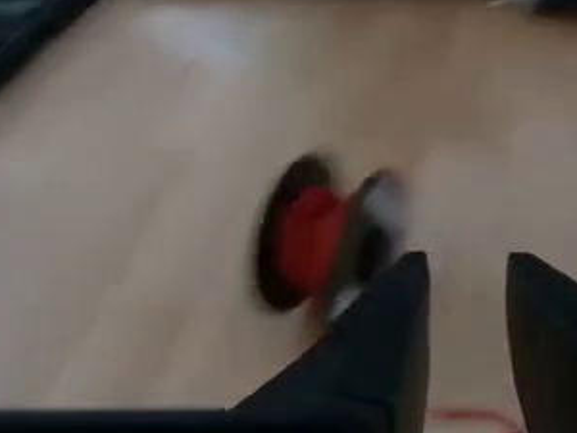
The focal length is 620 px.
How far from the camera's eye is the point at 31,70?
1.574 ft

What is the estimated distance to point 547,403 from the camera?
0.08 meters

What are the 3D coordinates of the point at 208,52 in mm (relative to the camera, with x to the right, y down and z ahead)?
(-54, -116, 451)

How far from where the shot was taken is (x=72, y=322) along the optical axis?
30.8cm

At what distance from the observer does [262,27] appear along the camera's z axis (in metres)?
0.46

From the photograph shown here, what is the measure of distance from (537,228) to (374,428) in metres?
0.26

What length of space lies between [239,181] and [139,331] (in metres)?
0.10

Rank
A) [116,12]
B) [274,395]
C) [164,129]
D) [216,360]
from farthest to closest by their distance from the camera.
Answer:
[116,12] > [164,129] > [216,360] > [274,395]

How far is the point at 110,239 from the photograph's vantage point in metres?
0.34

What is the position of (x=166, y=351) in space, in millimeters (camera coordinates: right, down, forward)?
(-50, 57, 284)

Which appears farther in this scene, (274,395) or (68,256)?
(68,256)

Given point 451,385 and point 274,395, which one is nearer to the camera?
point 274,395

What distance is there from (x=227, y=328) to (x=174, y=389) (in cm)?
3.3

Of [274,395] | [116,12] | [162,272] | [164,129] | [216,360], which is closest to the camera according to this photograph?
[274,395]

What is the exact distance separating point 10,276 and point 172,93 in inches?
5.94

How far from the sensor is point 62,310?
31.4cm

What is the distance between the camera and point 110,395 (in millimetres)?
276

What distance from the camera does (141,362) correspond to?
0.28 meters

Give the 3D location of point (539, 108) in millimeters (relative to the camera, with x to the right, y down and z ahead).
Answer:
(146, -63, 341)

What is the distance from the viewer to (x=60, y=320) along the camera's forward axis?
31.0cm

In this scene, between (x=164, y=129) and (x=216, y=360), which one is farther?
(x=164, y=129)

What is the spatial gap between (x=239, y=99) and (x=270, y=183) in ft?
0.28

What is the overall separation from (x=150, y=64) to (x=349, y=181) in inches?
7.76
